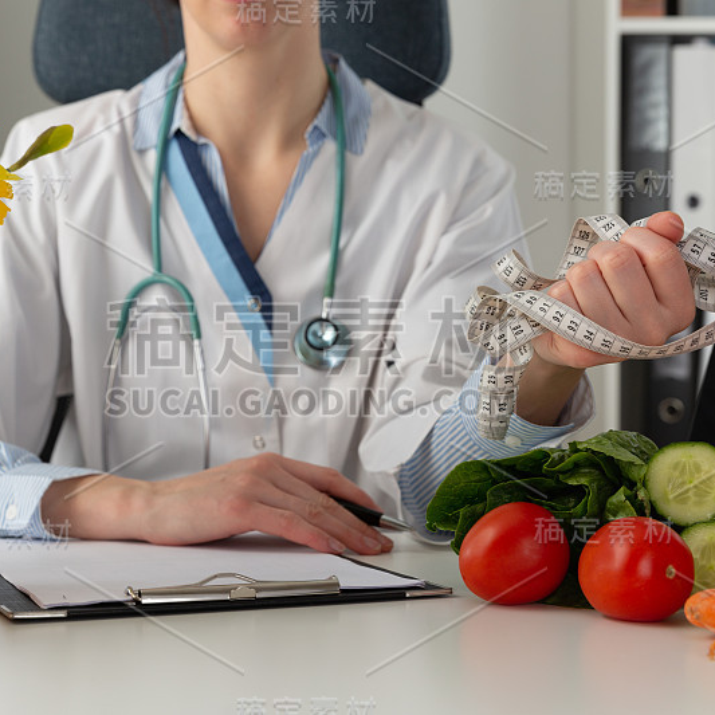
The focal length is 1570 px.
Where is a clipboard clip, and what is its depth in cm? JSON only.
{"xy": [231, 590], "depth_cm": 94.4}
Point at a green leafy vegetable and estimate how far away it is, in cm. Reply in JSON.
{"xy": [552, 486], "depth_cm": 96.1}
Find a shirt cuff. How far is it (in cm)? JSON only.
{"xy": [6, 491], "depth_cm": 122.3}
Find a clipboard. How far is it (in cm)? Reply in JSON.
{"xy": [181, 594], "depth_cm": 94.0}
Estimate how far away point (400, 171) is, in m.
1.609
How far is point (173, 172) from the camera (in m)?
1.564
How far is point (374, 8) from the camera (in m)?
1.739
